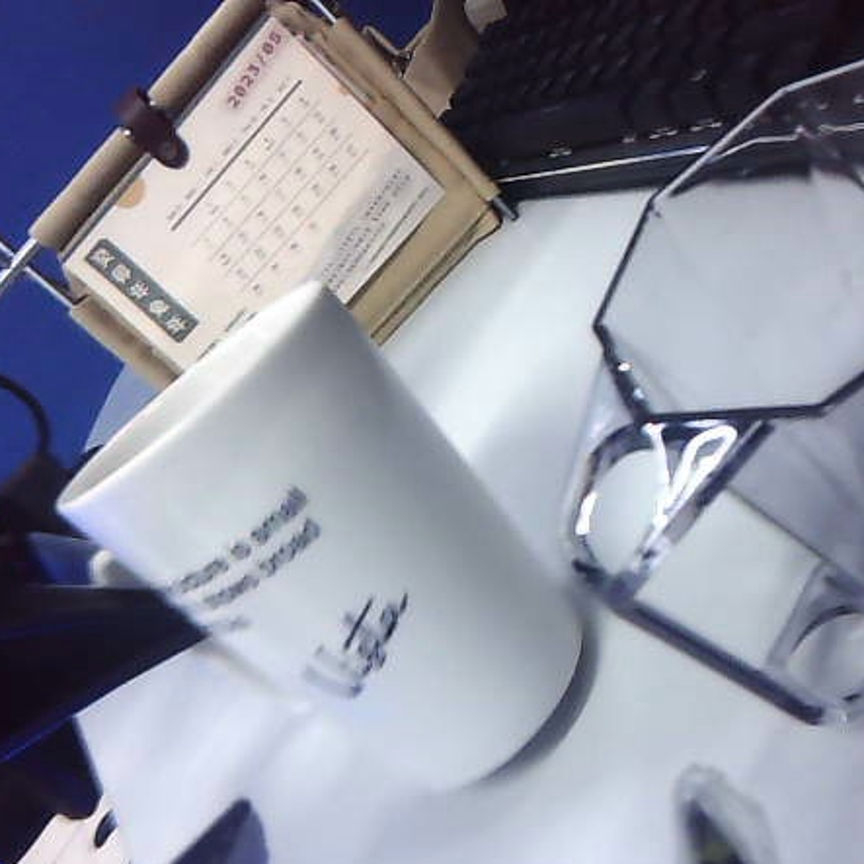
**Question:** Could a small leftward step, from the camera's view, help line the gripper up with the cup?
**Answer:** yes

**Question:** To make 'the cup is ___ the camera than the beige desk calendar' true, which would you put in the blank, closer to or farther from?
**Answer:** closer to

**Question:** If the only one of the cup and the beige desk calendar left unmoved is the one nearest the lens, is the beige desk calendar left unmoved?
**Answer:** no

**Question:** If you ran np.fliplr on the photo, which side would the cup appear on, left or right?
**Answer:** right

